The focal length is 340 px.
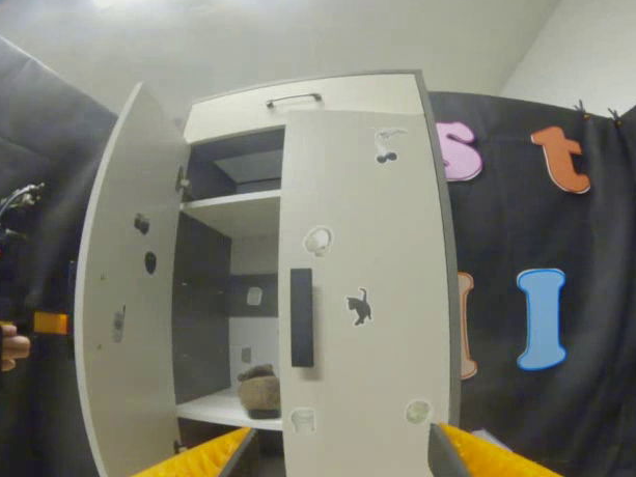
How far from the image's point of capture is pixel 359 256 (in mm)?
494

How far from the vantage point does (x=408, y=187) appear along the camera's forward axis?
1.734 ft

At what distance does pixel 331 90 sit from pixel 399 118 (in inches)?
7.34

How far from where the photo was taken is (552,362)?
67.8 centimetres

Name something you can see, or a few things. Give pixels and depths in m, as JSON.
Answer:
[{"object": "black handle", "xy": [301, 317], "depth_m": 0.415}, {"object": "grey shoe cabinet", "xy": [300, 102], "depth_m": 0.666}, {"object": "brown shoe", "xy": [260, 390], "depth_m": 0.517}]

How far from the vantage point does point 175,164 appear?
0.625 m

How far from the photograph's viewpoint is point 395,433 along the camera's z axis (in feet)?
1.325

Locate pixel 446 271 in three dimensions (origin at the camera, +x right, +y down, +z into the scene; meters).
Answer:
(0.197, 0.052, 0.481)

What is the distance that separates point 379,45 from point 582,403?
7.275 feet

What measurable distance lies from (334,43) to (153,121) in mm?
1640

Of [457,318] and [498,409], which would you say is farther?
[498,409]

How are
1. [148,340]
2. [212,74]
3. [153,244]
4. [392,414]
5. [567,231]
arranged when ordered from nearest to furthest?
[392,414]
[148,340]
[153,244]
[567,231]
[212,74]

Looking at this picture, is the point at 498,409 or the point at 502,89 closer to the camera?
the point at 498,409

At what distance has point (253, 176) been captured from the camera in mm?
900

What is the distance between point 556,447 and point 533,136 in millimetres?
1104

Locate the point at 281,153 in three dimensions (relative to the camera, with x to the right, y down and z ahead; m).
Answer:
(-0.089, -0.235, 0.782)

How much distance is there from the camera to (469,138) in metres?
0.890

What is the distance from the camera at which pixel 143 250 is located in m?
0.504
